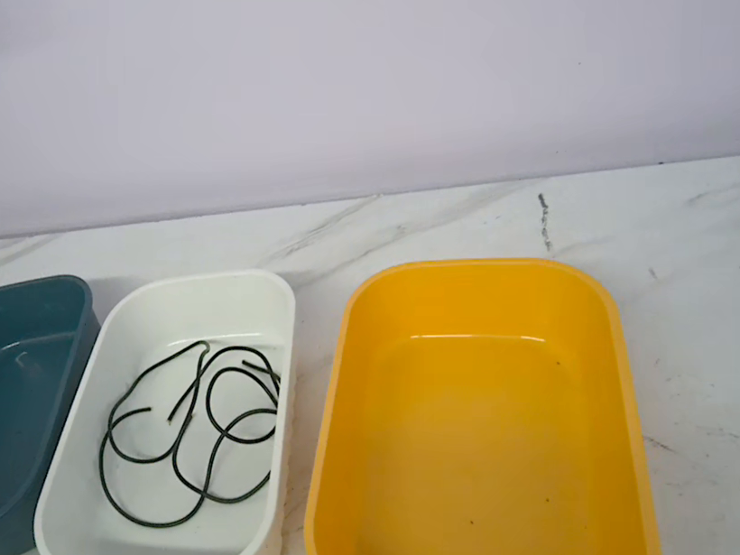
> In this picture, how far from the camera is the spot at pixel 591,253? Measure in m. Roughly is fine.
0.55 m
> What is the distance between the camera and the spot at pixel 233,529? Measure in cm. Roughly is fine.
40 cm
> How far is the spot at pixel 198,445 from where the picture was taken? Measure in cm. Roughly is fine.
45 cm
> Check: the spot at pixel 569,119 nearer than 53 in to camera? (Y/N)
Y
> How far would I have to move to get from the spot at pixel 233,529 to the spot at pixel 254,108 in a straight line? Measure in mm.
383 mm
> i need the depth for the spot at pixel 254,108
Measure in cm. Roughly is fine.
61 cm
